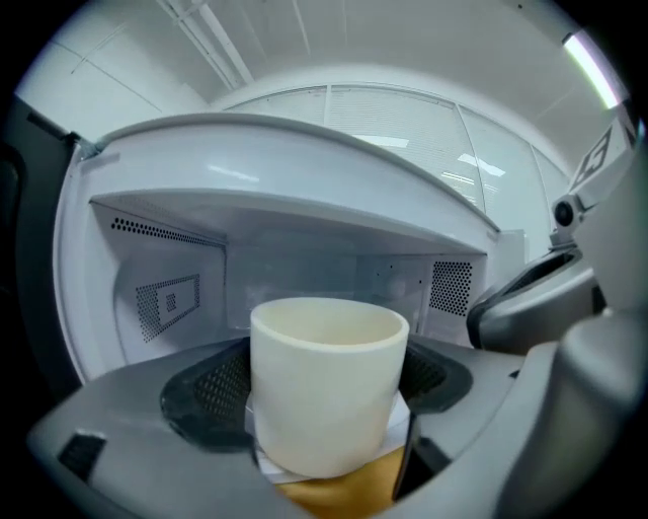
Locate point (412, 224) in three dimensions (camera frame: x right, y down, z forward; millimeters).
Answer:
(44, -18, 69)

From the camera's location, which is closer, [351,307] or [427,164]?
[351,307]

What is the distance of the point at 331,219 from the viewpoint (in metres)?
0.068

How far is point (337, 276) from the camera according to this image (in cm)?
35.1

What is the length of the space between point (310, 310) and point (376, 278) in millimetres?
215

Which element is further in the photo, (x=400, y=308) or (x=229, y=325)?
(x=229, y=325)

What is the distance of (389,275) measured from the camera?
245mm

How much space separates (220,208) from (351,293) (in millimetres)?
332

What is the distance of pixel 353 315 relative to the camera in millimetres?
95

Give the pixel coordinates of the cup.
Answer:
(327, 381)

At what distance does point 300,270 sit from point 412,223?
28.0 centimetres

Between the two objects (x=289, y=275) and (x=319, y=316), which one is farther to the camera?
(x=289, y=275)

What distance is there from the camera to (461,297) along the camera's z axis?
0.431 feet

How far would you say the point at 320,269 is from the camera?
34.0 centimetres

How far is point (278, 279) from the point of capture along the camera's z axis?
320 millimetres

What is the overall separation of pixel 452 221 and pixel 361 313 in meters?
0.085

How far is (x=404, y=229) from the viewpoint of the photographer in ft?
0.240

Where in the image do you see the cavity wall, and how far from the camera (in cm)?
[304, 260], 32.9 cm

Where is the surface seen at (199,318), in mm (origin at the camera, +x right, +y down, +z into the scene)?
(-210, 99, 209)
